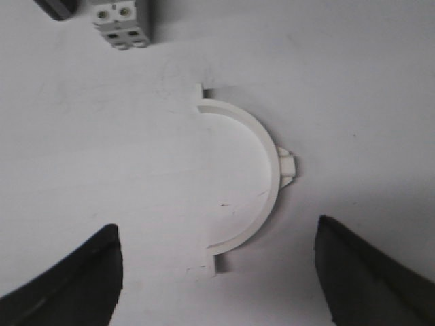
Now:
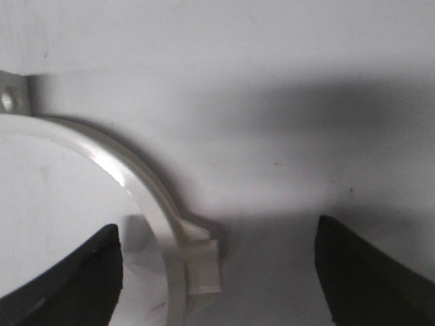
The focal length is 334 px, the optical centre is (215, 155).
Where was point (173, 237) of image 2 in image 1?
[274, 149]
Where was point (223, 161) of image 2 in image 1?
[293, 125]
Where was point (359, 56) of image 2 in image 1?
[356, 78]
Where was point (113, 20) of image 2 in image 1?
[243, 66]
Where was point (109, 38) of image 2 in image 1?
[240, 73]
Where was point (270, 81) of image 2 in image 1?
[314, 89]
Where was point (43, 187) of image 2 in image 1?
[208, 137]
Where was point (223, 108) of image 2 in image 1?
[293, 101]
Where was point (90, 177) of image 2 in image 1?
[230, 133]
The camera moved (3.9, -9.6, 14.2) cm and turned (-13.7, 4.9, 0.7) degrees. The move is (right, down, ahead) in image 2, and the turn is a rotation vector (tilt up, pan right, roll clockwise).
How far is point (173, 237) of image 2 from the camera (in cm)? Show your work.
Same point in image 1: (274, 149)
Lens distortion: small
Without the rotation = (274, 149) rotated by (13.7, -4.9, -0.7) degrees = (246, 67)
Parallax in y = 67 - 237 = -170 px
Pixels from centre = 67 - 155 = -88 px
Depth = (focal length × move down - pixels from centre × move ahead) / parallax = (334 × (-9.6) - (-88) × 14.2) / (-170) = (-3206.4 - (-1249.6)) / (-170) = -1956.8 / (-170) = 11.5 cm
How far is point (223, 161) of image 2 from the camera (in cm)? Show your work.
Same point in image 1: (293, 125)
Lens distortion: small
Without the rotation = (293, 125) rotated by (13.7, -4.9, -0.7) degrees = (266, 41)
Parallax in y = 41 - 161 = -120 px
Pixels from centre = 41 - 155 = -114 px
Depth = (focal length × move down - pixels from centre × move ahead) / parallax = (334 × (-9.6) - (-114) × 14.2) / (-120) = (-3206.4 - (-1618.8)) / (-120) = -1587.6 / (-120) = 13.2 cm
